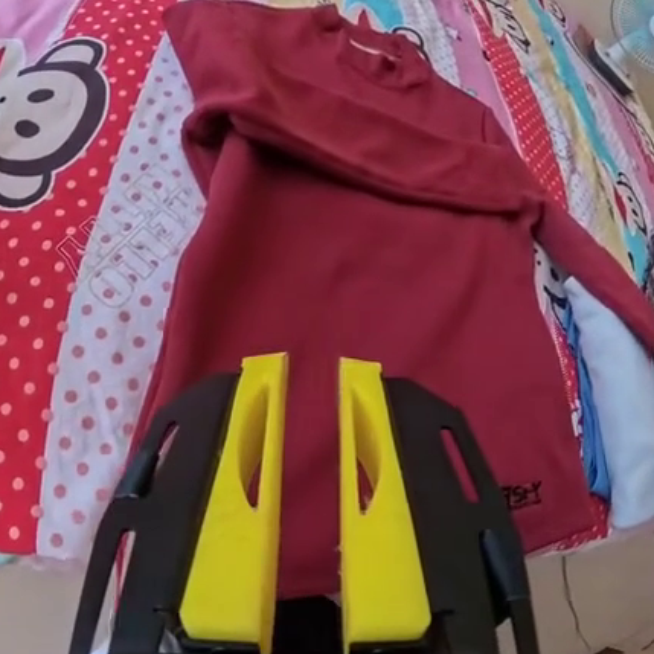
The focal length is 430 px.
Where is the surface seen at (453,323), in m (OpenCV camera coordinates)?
(0.137, -0.005, 0.454)

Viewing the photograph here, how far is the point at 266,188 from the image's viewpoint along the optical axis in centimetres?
38.3

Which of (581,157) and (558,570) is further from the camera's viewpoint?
(558,570)

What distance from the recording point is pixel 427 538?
2.84 inches

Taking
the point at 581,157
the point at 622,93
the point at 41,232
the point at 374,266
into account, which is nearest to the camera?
the point at 41,232

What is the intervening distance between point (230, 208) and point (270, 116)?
0.307 feet

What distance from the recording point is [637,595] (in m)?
1.521

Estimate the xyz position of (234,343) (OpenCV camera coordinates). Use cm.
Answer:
(-7.2, 1.2, 32.7)

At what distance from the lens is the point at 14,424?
0.776ft

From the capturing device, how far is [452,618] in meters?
0.059

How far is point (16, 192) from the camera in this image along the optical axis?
295 millimetres

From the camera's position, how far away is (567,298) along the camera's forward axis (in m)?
0.568

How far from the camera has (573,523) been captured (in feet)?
1.446

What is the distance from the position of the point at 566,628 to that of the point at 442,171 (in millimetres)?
1739

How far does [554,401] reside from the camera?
483 millimetres

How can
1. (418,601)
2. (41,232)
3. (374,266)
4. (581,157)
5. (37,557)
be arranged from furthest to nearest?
1. (581,157)
2. (374,266)
3. (41,232)
4. (37,557)
5. (418,601)

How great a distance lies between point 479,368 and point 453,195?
217mm

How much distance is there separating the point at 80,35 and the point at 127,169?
7.90 inches

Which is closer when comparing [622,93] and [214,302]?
[214,302]

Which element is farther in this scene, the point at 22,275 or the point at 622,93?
the point at 622,93

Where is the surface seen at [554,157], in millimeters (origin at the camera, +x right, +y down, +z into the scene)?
(429, -328, 723)

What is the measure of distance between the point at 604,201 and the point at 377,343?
72.8 cm

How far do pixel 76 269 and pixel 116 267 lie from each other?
31 mm
